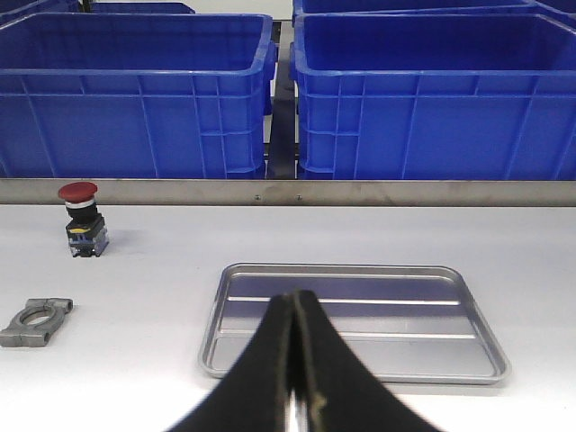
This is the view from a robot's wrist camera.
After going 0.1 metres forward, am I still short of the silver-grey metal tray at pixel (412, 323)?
Yes

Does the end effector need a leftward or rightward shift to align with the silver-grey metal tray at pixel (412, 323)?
right

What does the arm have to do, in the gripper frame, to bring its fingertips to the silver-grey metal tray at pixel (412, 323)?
0.106 metres right, 0.161 metres down, 0.230 metres forward

